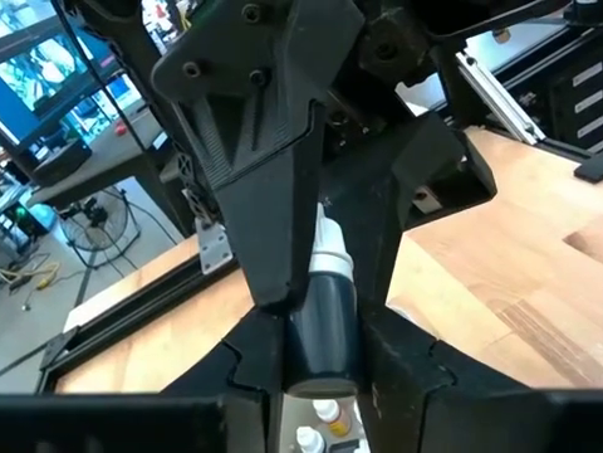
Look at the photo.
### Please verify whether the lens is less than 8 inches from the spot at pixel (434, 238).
Nope

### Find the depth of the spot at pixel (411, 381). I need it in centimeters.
6.6 centimeters

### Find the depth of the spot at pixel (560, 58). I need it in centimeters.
58.7 centimeters

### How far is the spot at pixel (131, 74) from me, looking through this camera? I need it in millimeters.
442 millimeters

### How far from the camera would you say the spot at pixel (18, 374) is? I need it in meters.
2.328 meters

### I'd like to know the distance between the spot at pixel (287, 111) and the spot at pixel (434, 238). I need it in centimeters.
39.6 centimeters

